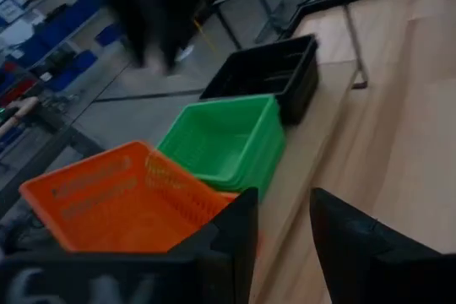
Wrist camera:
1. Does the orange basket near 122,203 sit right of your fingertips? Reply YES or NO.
NO.
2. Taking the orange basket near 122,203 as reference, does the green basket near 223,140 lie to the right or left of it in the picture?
Right.
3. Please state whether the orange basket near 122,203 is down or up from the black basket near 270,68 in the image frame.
Down.
